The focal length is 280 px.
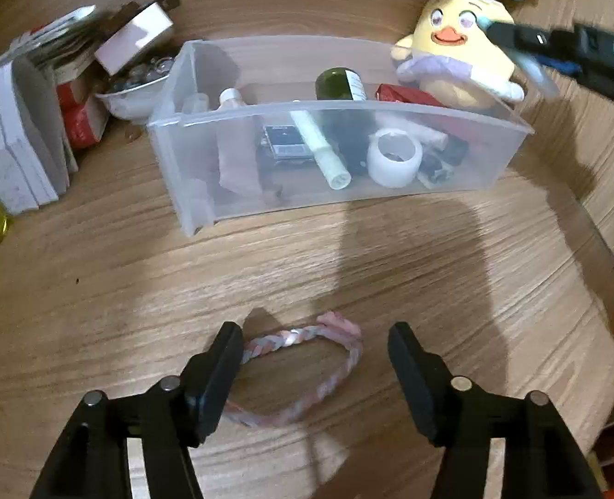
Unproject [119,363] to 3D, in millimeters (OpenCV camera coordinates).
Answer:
(-96, 57, 112)

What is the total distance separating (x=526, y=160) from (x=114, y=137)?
1.570 feet

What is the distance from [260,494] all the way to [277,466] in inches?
0.63

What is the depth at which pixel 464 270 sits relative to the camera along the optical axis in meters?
0.162

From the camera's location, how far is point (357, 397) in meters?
0.116

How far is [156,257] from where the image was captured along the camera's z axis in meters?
0.151

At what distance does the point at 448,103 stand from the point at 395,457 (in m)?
0.308

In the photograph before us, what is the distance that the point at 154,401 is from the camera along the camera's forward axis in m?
0.062

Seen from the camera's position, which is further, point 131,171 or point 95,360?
point 131,171

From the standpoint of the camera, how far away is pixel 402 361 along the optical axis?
94 millimetres

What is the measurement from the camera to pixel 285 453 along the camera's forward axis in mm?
99

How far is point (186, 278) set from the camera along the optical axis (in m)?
0.145

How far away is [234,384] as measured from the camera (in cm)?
11.5

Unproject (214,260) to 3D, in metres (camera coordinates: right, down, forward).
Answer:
(-0.052, 0.006, 0.153)

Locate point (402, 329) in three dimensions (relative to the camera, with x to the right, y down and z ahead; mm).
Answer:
(36, 31, 101)

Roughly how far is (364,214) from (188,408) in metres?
0.153

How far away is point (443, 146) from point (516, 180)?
159 mm

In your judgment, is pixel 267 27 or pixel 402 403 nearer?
pixel 402 403

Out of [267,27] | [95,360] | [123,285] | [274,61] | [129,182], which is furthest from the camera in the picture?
[267,27]

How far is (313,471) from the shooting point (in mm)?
94

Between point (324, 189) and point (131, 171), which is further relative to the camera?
point (131, 171)

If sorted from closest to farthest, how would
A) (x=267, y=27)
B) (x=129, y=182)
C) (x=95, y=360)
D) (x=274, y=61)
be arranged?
(x=95, y=360) < (x=129, y=182) < (x=274, y=61) < (x=267, y=27)

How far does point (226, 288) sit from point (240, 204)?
0.049 metres
